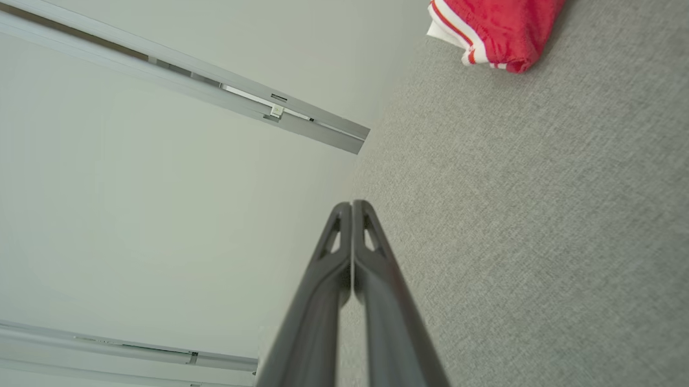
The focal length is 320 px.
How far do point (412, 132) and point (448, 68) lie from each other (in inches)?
2.56

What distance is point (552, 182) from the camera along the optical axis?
167 millimetres

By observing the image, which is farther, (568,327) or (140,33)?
(140,33)

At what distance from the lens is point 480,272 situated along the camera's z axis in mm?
193

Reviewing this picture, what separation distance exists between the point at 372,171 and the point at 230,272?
78.4 cm

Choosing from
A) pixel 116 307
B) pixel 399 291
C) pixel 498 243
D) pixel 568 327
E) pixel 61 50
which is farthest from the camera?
pixel 116 307

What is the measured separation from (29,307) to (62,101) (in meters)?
0.785

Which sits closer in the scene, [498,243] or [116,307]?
[498,243]

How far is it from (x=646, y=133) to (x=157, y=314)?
129.5 cm

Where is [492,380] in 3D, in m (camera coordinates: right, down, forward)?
(0.078, 0.098, 0.170)

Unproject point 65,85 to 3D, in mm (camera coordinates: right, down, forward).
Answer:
(-599, -232, 654)

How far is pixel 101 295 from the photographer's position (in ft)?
3.302

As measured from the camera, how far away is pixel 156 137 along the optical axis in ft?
2.420

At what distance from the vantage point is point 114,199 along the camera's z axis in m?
0.820

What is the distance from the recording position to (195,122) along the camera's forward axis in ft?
2.390

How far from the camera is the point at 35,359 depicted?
1.096 meters

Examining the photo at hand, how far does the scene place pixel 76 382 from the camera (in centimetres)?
103.7

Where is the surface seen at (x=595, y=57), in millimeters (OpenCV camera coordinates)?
(130, -71, 162)

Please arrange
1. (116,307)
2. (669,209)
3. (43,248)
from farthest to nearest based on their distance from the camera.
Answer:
(116,307), (43,248), (669,209)

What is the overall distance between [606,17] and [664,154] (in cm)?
8.4

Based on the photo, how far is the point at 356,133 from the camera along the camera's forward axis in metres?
0.783

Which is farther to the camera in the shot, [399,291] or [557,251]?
[557,251]

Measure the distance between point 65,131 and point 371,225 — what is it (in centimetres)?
90.8
